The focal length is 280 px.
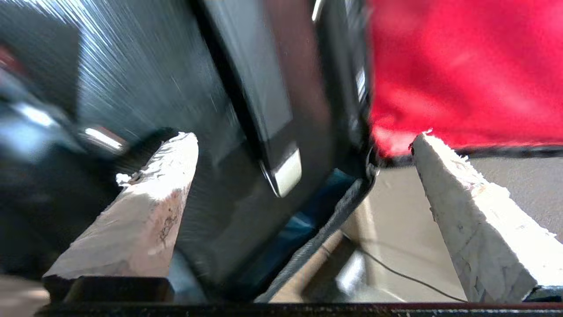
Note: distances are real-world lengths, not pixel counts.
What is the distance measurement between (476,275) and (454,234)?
0.046 ft

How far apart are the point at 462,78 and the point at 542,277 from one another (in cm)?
18.9

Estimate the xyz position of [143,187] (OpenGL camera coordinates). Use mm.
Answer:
(-43, -8, -87)

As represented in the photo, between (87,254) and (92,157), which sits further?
(92,157)

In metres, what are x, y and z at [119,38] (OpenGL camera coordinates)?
(-0.072, 0.054, -0.124)

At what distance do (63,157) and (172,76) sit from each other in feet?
0.200

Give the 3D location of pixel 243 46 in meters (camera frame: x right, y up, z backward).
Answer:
(-0.022, 0.062, -0.153)

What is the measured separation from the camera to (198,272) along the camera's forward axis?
0.631 feet

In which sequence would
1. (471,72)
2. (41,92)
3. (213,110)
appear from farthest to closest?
(471,72), (213,110), (41,92)

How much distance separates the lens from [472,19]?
0.618ft

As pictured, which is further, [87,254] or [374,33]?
[374,33]

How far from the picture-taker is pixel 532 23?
0.585ft

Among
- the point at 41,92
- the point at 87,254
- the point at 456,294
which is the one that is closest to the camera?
the point at 87,254

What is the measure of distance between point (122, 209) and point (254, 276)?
155mm

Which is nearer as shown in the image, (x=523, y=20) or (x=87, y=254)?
(x=87, y=254)

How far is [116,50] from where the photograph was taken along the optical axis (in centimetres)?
12.4

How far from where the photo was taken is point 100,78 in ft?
0.403

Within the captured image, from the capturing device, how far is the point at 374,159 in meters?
0.267

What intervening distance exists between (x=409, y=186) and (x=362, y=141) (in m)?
0.201

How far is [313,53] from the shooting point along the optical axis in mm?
213

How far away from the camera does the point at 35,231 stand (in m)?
0.122

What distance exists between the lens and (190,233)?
0.591ft

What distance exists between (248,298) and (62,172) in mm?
142
